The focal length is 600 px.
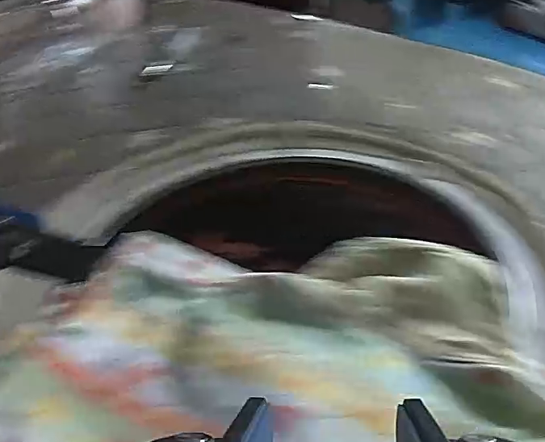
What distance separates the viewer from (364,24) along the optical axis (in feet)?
4.726

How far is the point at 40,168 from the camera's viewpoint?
0.417 meters

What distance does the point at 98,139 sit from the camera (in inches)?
17.47

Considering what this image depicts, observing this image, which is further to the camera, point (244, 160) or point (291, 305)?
point (244, 160)

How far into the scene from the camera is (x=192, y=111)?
18.40 inches

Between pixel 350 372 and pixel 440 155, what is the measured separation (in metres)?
0.206

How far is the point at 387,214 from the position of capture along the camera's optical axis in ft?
1.115

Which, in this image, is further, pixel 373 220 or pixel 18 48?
pixel 18 48

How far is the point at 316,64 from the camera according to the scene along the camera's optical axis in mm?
529

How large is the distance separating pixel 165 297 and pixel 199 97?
24.8 centimetres

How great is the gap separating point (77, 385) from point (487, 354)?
172mm

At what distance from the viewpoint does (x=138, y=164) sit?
407 millimetres

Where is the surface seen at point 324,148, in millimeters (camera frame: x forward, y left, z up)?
(407, -35, 50)

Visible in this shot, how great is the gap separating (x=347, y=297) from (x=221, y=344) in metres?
0.058

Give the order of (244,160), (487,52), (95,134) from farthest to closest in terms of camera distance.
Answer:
1. (487,52)
2. (95,134)
3. (244,160)

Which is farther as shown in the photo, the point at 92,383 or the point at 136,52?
the point at 136,52

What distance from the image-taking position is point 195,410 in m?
0.220

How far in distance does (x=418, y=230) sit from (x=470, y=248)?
3.2 cm

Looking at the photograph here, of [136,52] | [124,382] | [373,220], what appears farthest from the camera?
[136,52]

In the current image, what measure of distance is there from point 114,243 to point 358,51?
0.322 metres

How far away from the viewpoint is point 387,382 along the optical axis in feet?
0.733

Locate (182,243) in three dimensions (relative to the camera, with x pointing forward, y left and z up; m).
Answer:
(0.335, 0.051, -0.012)

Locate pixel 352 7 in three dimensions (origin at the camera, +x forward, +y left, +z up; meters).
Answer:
(1.456, -0.193, 0.544)
